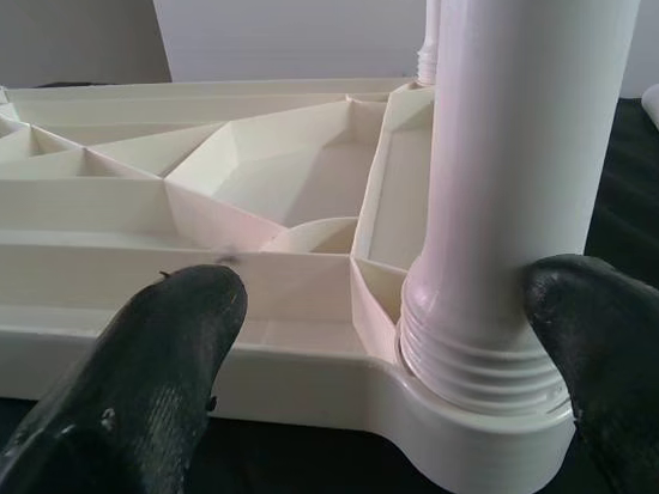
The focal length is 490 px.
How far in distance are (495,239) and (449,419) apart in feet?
0.154

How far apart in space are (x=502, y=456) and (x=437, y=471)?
20 millimetres

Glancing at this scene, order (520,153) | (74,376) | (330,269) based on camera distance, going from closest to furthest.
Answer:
(74,376)
(520,153)
(330,269)

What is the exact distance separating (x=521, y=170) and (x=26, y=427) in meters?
0.085

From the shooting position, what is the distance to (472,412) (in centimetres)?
11.5

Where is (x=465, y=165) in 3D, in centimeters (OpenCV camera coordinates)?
(2.6, -1.6, 9.2)

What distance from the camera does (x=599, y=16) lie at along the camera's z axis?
3.02 inches

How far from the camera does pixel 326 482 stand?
0.473 ft

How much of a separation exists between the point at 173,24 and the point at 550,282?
2.270 ft

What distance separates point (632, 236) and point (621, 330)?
23.7cm

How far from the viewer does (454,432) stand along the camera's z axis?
11.6 cm

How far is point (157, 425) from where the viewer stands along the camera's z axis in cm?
6.4

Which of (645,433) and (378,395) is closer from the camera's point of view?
(645,433)

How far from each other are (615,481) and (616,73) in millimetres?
67

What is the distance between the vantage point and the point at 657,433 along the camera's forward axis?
0.206 feet

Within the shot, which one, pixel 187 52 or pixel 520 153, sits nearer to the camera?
pixel 520 153

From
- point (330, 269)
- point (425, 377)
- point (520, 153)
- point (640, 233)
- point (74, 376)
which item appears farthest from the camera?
point (640, 233)

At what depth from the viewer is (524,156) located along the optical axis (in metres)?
0.086

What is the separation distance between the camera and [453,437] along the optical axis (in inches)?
4.63

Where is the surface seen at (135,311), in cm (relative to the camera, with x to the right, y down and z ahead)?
(-2.9, 1.0, 7.5)

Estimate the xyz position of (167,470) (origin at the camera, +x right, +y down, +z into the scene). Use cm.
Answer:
(-2.2, 3.0, 6.6)

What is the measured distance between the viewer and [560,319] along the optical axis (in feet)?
0.274
